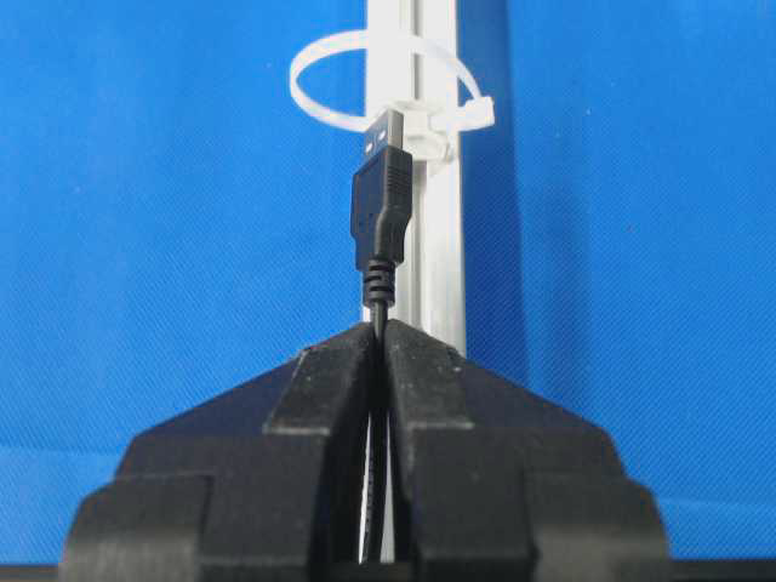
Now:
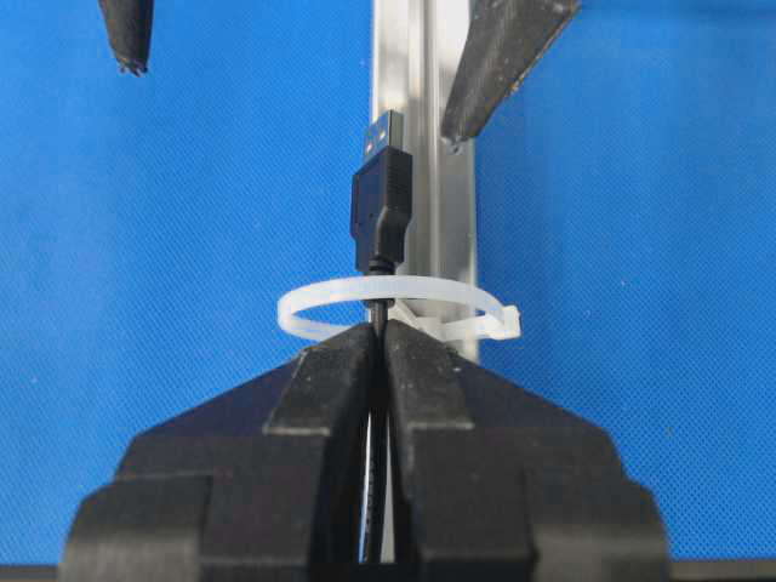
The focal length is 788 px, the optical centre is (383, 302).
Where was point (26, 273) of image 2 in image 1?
[70, 107]
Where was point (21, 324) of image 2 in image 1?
[66, 147]
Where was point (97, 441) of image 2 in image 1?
[134, 239]
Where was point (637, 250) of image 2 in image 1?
[601, 87]
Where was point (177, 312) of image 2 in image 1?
[202, 137]
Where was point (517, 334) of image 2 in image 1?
[492, 120]
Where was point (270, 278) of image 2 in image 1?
[282, 110]
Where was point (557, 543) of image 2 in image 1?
on the gripper
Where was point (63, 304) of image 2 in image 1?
[103, 131]
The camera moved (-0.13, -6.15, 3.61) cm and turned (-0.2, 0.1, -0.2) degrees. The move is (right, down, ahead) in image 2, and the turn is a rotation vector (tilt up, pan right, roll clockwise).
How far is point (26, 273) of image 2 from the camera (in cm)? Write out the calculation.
In image 1: (70, 107)
Lens distortion: small
Without the rotation = (70, 107) rotated by (0.2, -0.1, 0.2) degrees = (69, 103)
Disparity in y = 103 - 273 = -170 px
Pixels from centre = 103 - 302 = -199 px
Depth = (focal length * move down - pixels from centre * move ahead) / disparity = (788 * (-6.15) - (-199) * 3.61) / (-170) = (-4846.2 - (-718.39)) / (-170) = -4127.81 / (-170) = 24.3 cm
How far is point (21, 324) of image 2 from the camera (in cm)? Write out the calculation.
In image 1: (66, 147)
Lens distortion: small
Without the rotation = (66, 147) rotated by (0.2, -0.1, 0.2) degrees = (65, 143)
Disparity in y = 143 - 324 = -181 px
Pixels from centre = 143 - 302 = -159 px
Depth = (focal length * move down - pixels from centre * move ahead) / disparity = (788 * (-6.15) - (-159) * 3.61) / (-181) = (-4846.2 - (-573.99)) / (-181) = -4272.21 / (-181) = 23.6 cm
